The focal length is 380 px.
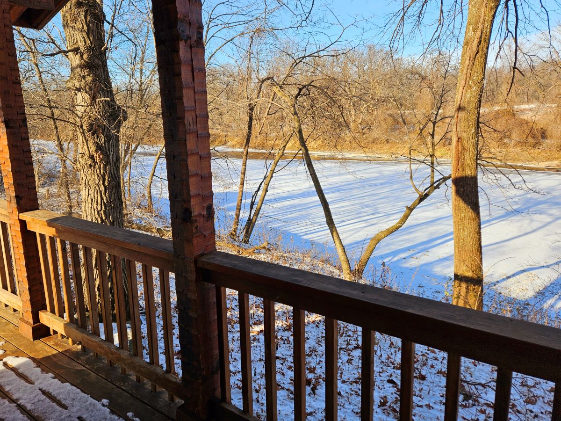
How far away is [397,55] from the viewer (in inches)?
283

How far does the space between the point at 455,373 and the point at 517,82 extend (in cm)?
830

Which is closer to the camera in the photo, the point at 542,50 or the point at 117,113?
the point at 117,113

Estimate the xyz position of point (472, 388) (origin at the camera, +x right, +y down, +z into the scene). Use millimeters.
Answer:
(2117, 1952, 4180)

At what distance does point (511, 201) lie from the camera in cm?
1371

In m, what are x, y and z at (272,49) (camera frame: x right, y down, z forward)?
(-0.17, -3.45, 8.16)

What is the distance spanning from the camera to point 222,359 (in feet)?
6.22

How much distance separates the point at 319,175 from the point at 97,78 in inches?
615

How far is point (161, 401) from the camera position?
2.20 m

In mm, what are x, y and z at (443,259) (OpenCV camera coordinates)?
(4014, 1215, 9359)

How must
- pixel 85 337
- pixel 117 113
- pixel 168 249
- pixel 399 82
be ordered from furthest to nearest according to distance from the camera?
pixel 399 82, pixel 117 113, pixel 85 337, pixel 168 249

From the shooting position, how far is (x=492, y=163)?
6.69 metres

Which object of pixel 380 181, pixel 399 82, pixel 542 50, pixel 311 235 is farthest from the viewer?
pixel 380 181

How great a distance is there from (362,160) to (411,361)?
17.9 m

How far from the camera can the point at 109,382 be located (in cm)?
237

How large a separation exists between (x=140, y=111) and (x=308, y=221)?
294 inches

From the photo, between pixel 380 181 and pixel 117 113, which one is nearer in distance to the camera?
pixel 117 113

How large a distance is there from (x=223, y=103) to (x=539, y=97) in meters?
6.98

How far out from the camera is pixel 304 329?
4.92 feet

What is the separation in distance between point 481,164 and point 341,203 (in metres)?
7.75

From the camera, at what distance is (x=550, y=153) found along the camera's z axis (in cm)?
1473

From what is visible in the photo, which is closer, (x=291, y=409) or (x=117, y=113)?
(x=291, y=409)

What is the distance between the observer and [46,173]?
28.0 feet
